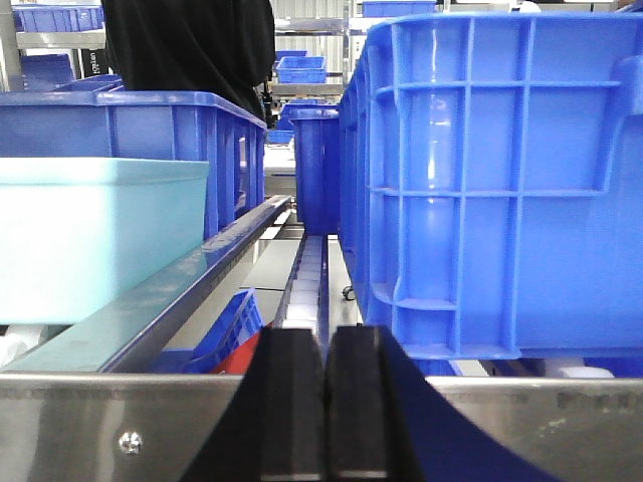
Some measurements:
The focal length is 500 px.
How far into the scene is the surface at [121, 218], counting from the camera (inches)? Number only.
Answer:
12.7
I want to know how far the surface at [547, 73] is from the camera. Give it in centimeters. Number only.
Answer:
24.2
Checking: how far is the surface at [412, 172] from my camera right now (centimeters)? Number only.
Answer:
24.6
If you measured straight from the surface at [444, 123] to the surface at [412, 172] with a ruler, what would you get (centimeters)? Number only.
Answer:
2.8
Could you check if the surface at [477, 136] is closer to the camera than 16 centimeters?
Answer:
no
